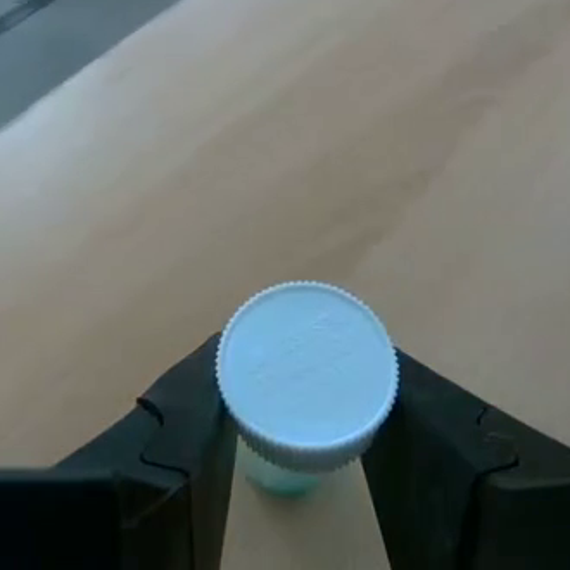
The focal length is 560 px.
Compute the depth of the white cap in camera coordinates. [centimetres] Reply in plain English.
Estimated at 8.0 centimetres.
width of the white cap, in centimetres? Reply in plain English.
2.6 centimetres, roughly.
